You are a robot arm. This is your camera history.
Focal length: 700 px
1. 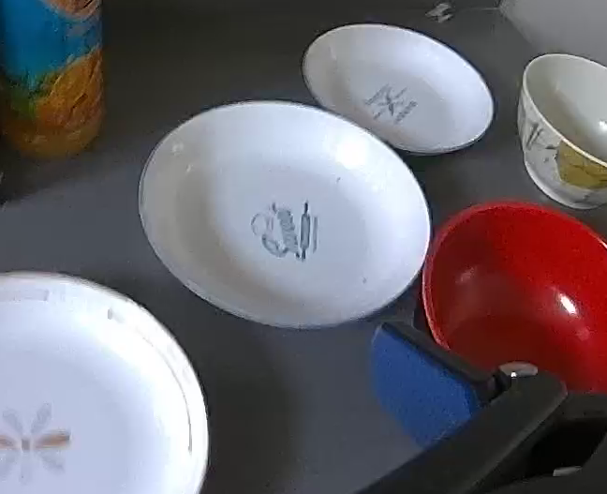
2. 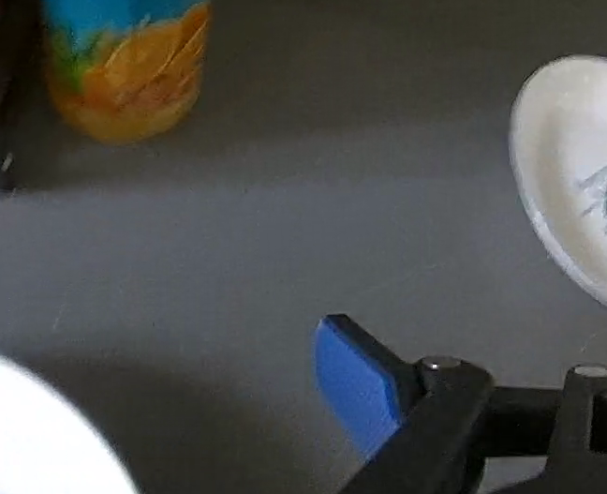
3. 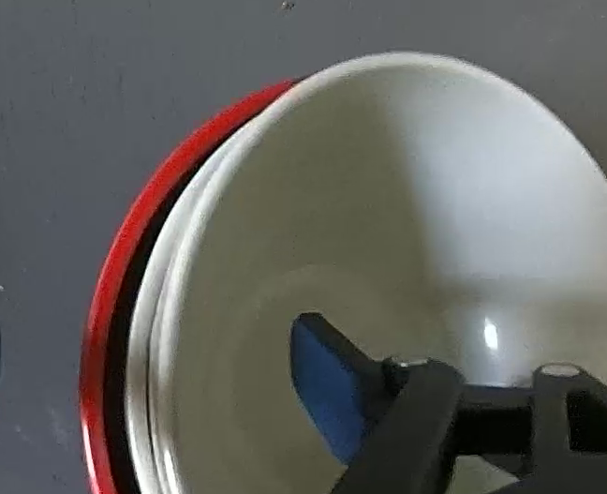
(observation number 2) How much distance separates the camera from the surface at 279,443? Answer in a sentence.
The depth is 307 millimeters.
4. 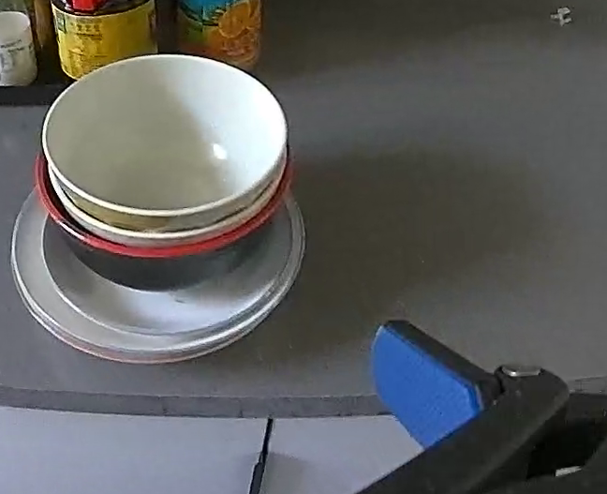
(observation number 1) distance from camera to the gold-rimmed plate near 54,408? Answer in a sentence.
The camera is 381 millimeters from the gold-rimmed plate near 54,408.
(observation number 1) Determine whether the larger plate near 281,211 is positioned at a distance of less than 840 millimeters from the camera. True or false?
True.
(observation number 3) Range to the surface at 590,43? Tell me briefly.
389 millimeters, roughly.
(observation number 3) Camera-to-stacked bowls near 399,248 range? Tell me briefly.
189 millimeters.
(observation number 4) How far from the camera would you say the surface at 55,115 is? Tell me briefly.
About 409 millimeters from the camera.
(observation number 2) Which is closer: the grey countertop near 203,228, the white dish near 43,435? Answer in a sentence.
The white dish is closer to the camera.
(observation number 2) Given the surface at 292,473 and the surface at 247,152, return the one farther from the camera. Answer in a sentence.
The farther one is the surface at 247,152.
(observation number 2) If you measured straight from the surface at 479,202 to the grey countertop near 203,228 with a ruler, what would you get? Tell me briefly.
About 158 millimeters, straight-line.
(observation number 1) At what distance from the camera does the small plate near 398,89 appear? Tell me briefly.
Roughly 639 millimeters.
